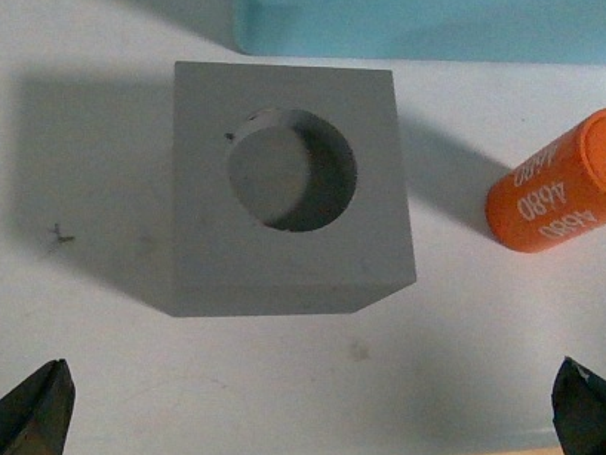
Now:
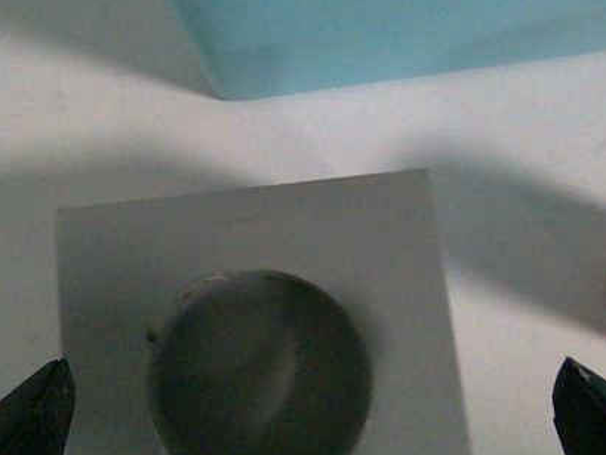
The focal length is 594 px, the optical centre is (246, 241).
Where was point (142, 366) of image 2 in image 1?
[225, 152]
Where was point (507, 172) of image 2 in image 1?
[424, 126]
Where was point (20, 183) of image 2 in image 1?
[87, 87]
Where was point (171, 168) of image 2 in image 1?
hidden
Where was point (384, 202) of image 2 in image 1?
[368, 84]
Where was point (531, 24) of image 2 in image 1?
[446, 25]
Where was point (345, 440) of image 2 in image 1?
[340, 208]
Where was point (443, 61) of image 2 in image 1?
[390, 47]
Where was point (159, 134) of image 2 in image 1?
hidden
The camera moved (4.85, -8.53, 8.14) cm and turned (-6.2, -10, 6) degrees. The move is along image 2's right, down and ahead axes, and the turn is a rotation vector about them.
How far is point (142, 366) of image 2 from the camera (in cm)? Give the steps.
In image 1: (225, 152)
Lens distortion: small
Without the rotation = (225, 152) rotated by (6.2, 10, -6) degrees = (317, 81)
Disparity in y = 81 - 366 = -285 px
Pixels from centre = 81 - 241 = -160 px
Depth = (focal length * move down - pixels from centre * move ahead) / disparity = (594 * (-8.53) - (-160) * 8.14) / (-285) = (-5066.82 - (-1302.4)) / (-285) = -3764.42 / (-285) = 13.2 cm
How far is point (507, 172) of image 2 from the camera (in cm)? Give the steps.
In image 1: (424, 126)
Lens distortion: small
Without the rotation = (424, 126) rotated by (6.2, 10, -6) degrees = (534, 21)
Disparity in y = 21 - 172 = -151 px
Pixels from centre = 21 - 241 = -220 px
Depth = (focal length * move down - pixels from centre * move ahead) / disparity = (594 * (-8.53) - (-220) * 8.14) / (-151) = (-5066.82 - (-1790.8)) / (-151) = -3276.02 / (-151) = 21.7 cm
